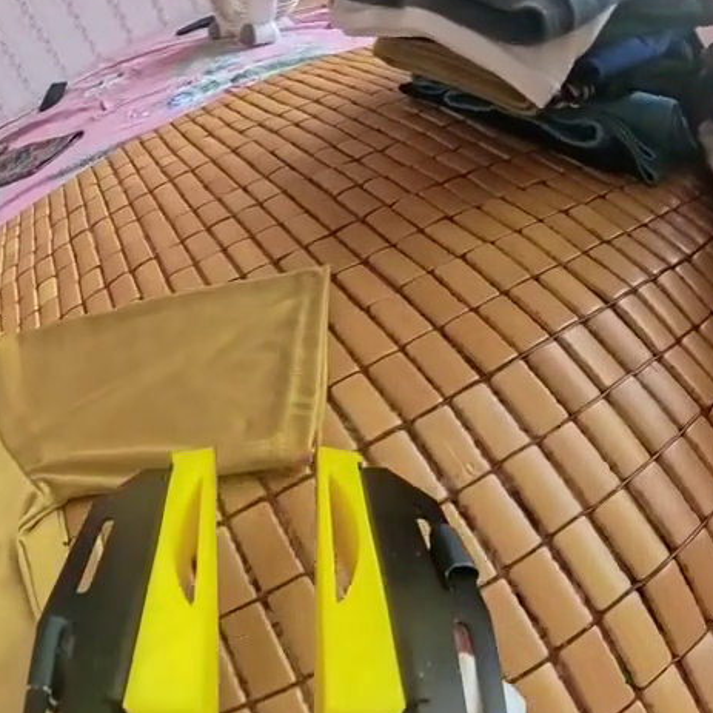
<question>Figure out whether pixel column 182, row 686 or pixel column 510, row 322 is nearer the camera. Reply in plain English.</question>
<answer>Pixel column 182, row 686, it seems.</answer>
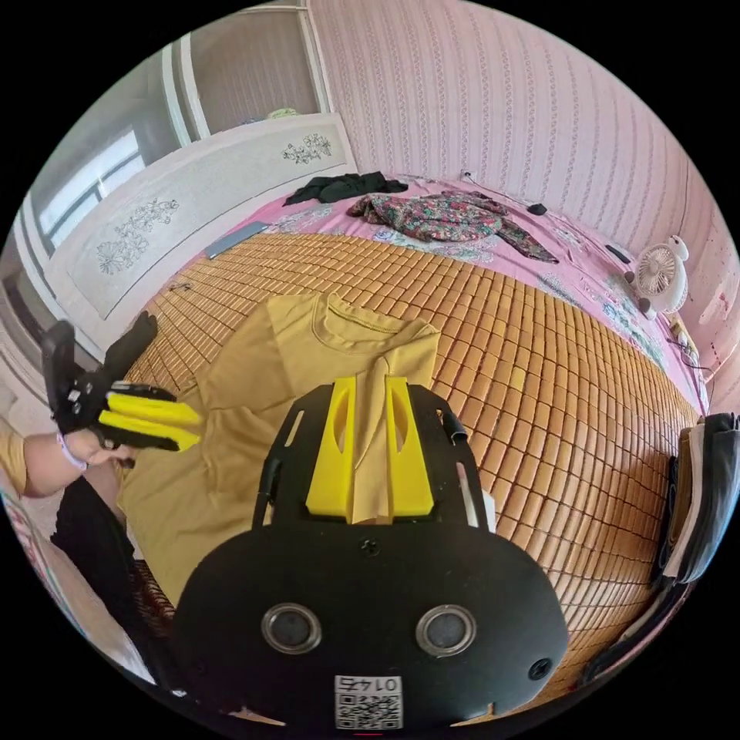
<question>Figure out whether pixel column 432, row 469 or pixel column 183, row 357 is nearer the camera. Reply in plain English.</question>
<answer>Pixel column 432, row 469, it seems.</answer>
